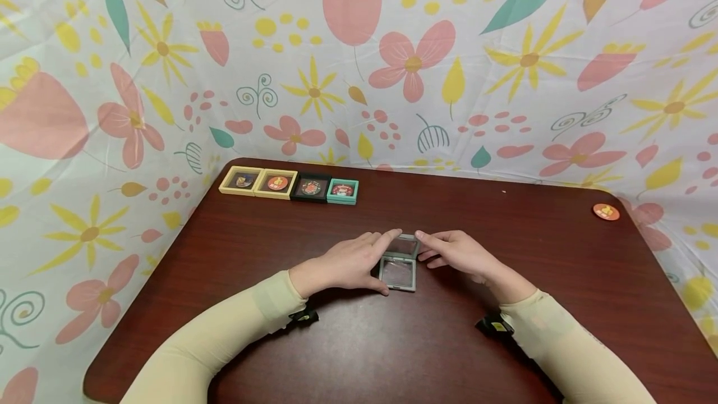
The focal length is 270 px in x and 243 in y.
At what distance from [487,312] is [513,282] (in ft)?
0.384

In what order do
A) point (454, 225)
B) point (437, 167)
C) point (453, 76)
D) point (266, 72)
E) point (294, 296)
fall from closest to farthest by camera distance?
point (294, 296), point (453, 76), point (266, 72), point (454, 225), point (437, 167)

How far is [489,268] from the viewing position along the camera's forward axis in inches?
16.48

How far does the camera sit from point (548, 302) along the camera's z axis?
378 millimetres

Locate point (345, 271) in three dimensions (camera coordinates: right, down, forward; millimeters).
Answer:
(-5, 124, 429)

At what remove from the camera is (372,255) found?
456 millimetres

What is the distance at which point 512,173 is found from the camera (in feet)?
2.150

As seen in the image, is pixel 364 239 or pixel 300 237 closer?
pixel 364 239

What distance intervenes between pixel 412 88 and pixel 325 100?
0.174 meters

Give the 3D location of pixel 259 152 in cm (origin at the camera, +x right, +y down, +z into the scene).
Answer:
(-25.0, -15.3, 74.0)

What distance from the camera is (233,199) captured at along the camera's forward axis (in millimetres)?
659

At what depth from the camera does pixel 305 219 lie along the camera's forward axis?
2.039 feet

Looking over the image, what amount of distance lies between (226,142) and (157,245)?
0.328 meters

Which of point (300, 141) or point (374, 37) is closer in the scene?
point (374, 37)

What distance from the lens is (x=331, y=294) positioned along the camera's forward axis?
1.645 feet

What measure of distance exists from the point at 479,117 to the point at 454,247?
281mm

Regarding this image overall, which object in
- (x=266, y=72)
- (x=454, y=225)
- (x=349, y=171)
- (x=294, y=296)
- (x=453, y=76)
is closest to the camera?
(x=294, y=296)

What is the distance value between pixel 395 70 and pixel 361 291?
45.1 cm

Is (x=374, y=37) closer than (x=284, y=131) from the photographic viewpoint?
Yes

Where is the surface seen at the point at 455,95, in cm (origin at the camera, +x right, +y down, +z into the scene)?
(19.7, -22.1, 49.4)

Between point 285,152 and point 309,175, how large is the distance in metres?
0.094

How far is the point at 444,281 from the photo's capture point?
60.1 centimetres

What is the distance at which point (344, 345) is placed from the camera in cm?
45.0
